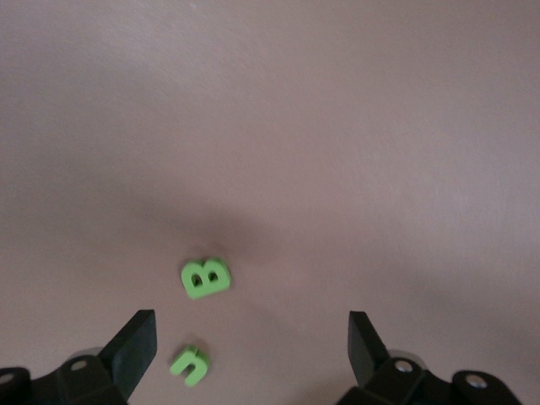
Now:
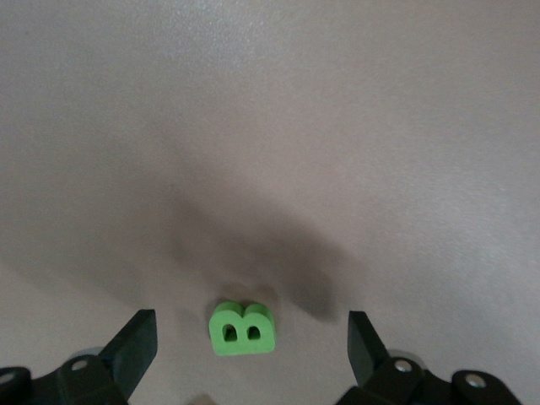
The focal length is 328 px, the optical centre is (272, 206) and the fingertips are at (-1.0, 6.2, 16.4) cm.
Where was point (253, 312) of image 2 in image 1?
[210, 262]
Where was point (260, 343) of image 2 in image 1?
[218, 283]
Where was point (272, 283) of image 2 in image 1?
[221, 242]
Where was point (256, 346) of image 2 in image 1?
[216, 286]
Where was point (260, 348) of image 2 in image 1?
[219, 287]
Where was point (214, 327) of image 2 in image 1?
[185, 278]
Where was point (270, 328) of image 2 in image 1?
[224, 271]
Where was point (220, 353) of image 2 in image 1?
[193, 297]
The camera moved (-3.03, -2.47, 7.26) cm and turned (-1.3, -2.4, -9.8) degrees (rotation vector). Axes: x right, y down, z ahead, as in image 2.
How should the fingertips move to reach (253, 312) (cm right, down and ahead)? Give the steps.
Same point in image 1: (210, 262)
Lens distortion: small
With the camera's turn undone = (210, 262) rotated by (1.3, 2.4, 9.8) degrees = (216, 244)
Disparity in y = 244 − 312 = -68 px
Pixels from centre = 244 − 206 = 38 px
Depth = (focal length × move down − pixels from centre × move ahead) / disparity = (328 × (-2.47) − 38 × 7.26) / (-68) = (-810.16 − 275.88) / (-68) = -1086.04 / (-68) = 16.0 cm
Right of the camera = (x − centre x) × depth / focal length = (253 − 272) × 16.0 / 328 = -0.9 cm
Down from the camera = (y − centre y) × depth / focal length = (312 − 206) × 16.0 / 328 = 5.2 cm
Offset = (right, down, depth) − fingertips = (-0.9, 5.2, 16.0) − (-1.0, 6.2, 16.4) = (0.1, -1.0, -0.4) cm
Would the fingertips close on that exact spot? maybe
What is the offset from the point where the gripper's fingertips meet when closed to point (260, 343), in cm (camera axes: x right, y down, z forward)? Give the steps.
Same point in image 1: (218, 283)
Lens distortion: small
With the camera's turn undone = (218, 283) rotated by (1.3, 2.4, 9.8) degrees = (221, 266)
Disparity in y = 266 − 343 = -77 px
Pixels from centre = 266 − 206 = 60 px
Depth = (focal length × move down − pixels from centre × move ahead) / disparity = (328 × (-2.47) − 60 × 7.26) / (-77) = (-810.16 − 435.6) / (-77) = -1245.76 / (-77) = 16.2 cm
Right of the camera = (x − centre x) × depth / focal length = (260 − 272) × 16.2 / 328 = -0.6 cm
Down from the camera = (y − centre y) × depth / focal length = (343 − 206) × 16.2 / 328 = 6.8 cm
Offset = (right, down, depth) − fingertips = (-0.6, 6.8, 16.2) − (-1.0, 6.2, 16.4) = (0.4, 0.6, -0.2) cm
Would the fingertips close on that exact spot? yes
